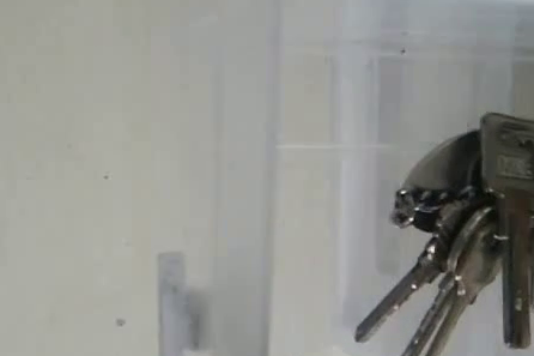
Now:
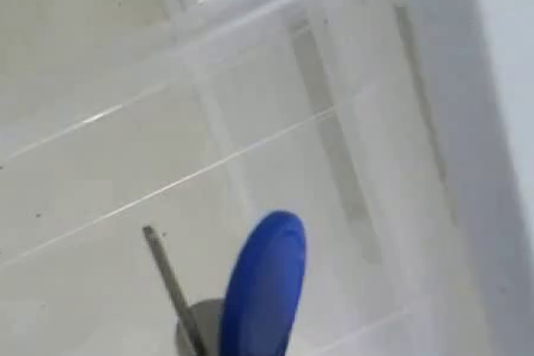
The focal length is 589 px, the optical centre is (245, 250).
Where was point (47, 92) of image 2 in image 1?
[224, 42]
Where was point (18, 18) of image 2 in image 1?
out of view
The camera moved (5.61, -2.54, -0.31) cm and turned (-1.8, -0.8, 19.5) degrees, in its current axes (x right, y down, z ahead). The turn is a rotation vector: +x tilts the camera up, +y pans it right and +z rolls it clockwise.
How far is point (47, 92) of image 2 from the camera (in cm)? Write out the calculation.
Match in image 1: (224, 42)
Lens distortion: small
With the camera's turn undone = (224, 42) rotated by (1.8, 0.8, -19.5) degrees = (160, 39)
Parallax in x = 160 - 47 = 113 px
Pixels from centre = 160 - 245 = -85 px
Depth = (focal length × move right - pixels from centre × move ahead) / parallax = (589 × 5.61 - (-85) × (-0.31)) / 113 = (3304.29 - 26.35) / 113 = 3277.94 / 113 = 29.0 cm
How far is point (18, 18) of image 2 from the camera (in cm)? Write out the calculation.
Match in image 1: out of view, so can't triangulate
Depth ≈ 28.4 cm
